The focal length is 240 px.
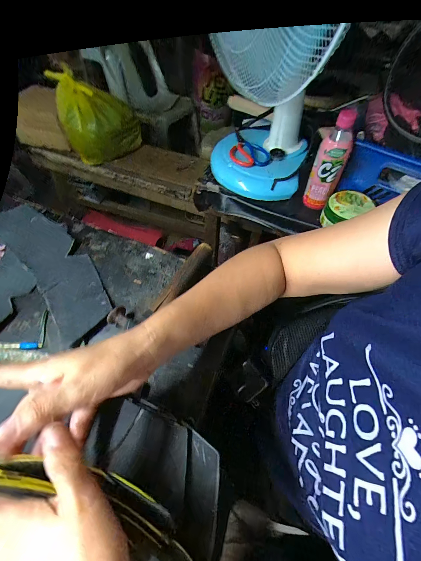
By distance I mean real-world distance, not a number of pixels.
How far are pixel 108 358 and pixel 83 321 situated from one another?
18.4cm

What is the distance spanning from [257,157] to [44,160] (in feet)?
3.682

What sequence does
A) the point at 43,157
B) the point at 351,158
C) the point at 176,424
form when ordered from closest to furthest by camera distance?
the point at 176,424 < the point at 351,158 < the point at 43,157

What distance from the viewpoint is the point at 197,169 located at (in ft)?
3.433

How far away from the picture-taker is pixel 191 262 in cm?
37.8

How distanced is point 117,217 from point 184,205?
0.578 metres

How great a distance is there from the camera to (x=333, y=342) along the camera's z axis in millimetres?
259

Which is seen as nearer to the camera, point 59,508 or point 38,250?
point 59,508

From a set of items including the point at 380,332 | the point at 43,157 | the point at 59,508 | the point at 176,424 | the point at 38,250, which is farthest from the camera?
the point at 43,157

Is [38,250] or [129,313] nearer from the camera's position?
[129,313]

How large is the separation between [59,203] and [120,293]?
1.292m

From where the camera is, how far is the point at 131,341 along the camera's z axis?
0.704ft

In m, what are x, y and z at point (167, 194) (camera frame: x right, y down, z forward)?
(-0.179, -0.353, 1.004)

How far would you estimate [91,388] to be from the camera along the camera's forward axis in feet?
0.608

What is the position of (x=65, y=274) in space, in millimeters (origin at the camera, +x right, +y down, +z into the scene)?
(-241, -11, 405)

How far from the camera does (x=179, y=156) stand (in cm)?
105.2

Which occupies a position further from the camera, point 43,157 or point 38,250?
point 43,157

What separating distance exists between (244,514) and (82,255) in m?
0.533

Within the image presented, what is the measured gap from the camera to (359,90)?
47.18 inches

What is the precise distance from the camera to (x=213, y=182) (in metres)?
0.671

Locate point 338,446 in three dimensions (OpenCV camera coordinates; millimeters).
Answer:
(113, 146, 215)

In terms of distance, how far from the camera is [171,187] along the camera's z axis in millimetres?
1020

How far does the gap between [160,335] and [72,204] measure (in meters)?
1.445
